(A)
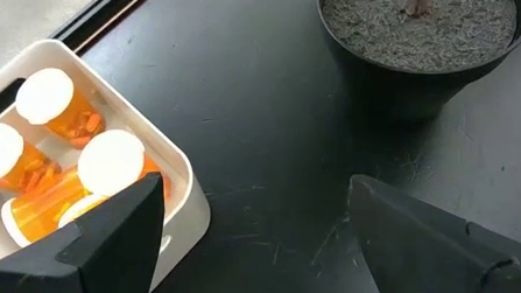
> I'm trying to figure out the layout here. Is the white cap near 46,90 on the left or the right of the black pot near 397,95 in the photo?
left
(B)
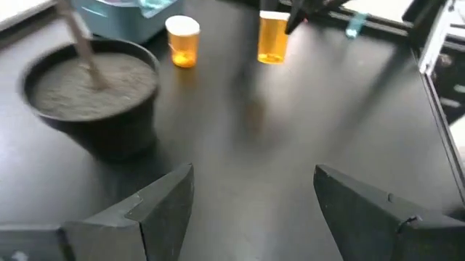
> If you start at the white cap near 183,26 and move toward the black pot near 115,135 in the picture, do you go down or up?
down
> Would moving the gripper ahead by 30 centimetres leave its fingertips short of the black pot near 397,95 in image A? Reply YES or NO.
NO
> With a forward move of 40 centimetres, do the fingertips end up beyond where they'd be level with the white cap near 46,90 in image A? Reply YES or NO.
YES
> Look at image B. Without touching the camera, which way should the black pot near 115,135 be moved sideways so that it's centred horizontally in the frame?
right
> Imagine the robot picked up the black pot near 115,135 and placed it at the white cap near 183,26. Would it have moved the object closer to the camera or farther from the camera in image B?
farther
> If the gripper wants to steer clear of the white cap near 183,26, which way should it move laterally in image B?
right
